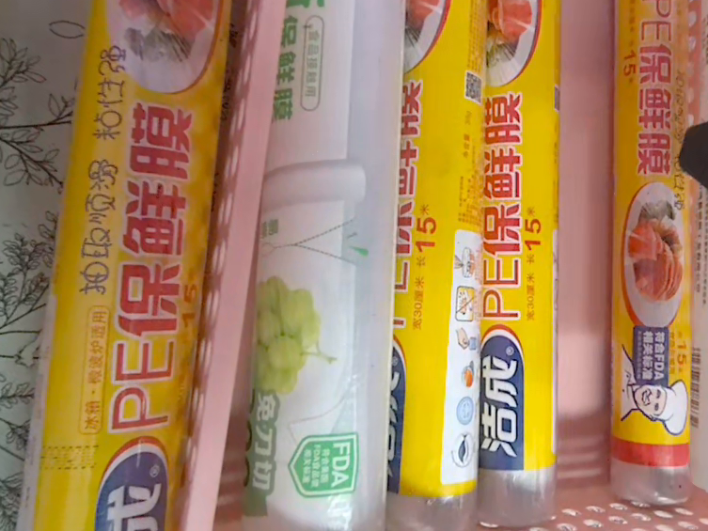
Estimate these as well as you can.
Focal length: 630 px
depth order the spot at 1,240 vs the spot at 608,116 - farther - The spot at 608,116.
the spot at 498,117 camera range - 10.1 inches.
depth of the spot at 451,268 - 9.4 inches.
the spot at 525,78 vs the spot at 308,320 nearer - The spot at 308,320.
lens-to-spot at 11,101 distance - 9.3 inches.
